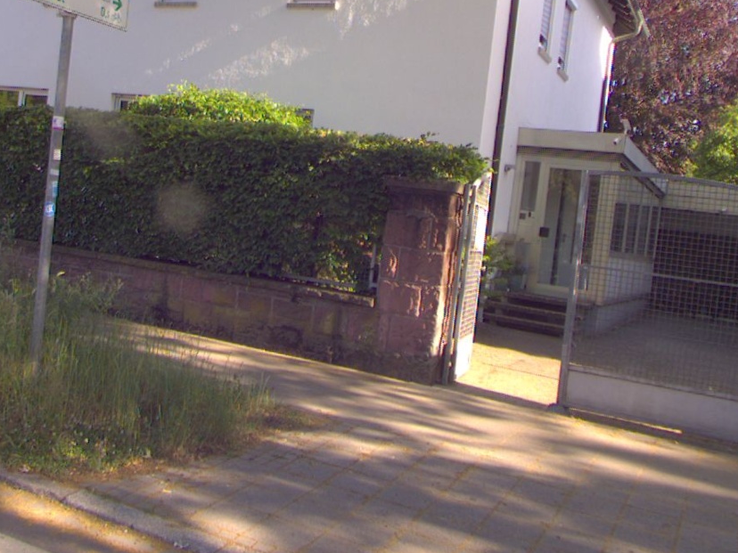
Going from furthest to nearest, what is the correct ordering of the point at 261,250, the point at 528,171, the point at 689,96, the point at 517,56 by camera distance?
1. the point at 689,96
2. the point at 528,171
3. the point at 517,56
4. the point at 261,250

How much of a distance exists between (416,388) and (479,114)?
20.4ft

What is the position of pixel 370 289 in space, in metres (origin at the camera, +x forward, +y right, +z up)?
(8.45, 0.00, -0.12)

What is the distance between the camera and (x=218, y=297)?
8.89 meters

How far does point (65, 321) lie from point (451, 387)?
11.5 feet

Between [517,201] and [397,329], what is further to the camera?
[517,201]

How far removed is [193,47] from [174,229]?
267 inches

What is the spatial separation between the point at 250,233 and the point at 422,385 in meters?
2.49

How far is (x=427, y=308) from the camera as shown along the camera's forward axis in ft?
26.4

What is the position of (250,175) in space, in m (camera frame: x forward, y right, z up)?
(8.63, -1.20, 0.97)

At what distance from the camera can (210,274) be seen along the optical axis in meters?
8.91

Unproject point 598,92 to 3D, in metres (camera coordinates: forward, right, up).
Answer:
(21.17, 5.36, 4.22)

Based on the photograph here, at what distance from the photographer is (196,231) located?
9329 mm

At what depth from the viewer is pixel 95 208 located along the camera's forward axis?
947 centimetres

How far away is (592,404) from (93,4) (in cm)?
506

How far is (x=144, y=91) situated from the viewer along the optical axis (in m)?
15.3

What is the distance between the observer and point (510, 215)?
1501 cm

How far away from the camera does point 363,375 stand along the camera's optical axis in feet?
26.5

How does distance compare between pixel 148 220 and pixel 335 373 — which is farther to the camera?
pixel 148 220

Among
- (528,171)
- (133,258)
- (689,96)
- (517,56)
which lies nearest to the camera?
(133,258)

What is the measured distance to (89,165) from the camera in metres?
9.50

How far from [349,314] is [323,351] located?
1.42 feet

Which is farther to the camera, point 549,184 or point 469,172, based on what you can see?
point 549,184
